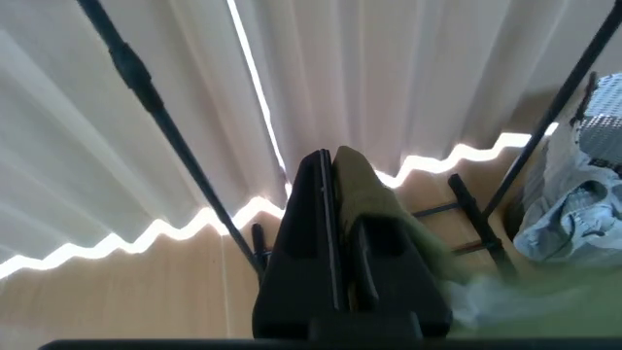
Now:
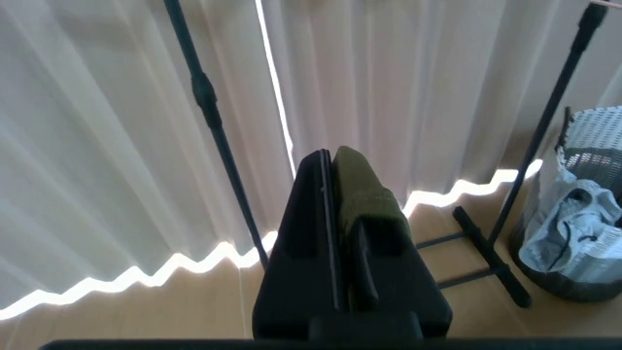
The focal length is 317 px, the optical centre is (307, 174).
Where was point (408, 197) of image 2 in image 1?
[402, 163]
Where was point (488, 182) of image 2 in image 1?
[490, 147]
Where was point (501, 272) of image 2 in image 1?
[493, 247]
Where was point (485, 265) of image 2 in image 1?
[477, 238]
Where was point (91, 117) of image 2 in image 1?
[24, 83]
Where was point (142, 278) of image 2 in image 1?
[122, 245]
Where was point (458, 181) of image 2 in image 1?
[457, 145]
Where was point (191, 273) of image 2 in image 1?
[173, 240]
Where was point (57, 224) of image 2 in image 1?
[17, 197]
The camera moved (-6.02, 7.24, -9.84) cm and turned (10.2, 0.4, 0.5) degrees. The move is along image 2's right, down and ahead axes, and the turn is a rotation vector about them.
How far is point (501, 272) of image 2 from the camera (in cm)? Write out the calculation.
Same point in image 1: (493, 247)
Lens distortion: small
Corrected for the turn = (493, 247) rotated by (-10.2, -0.4, -0.5) degrees = (502, 307)
Shift in y = 307 - 272 = 35 px
Pixels from centre = 307 - 174 = 133 px
Depth = (focal length × move down - pixels from centre × move ahead) / shift = (317 × 7.24 - 133 × (-9.84)) / 35 = (2295.08 - (-1308.72)) / 35 = 3603.8 / 35 = 103.0 cm
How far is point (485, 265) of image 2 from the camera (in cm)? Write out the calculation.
Same point in image 1: (477, 238)
Lens distortion: small
Corrected for the turn = (477, 238) rotated by (-10.2, -0.4, -0.5) degrees = (484, 298)
Shift in y = 298 - 265 = 33 px
Pixels from centre = 298 - 174 = 124 px
Depth = (focal length × move down - pixels from centre × move ahead) / shift = (317 × 7.24 - 124 × (-9.84)) / 33 = (2295.08 - (-1220.16)) / 33 = 3515.24 / 33 = 106.5 cm
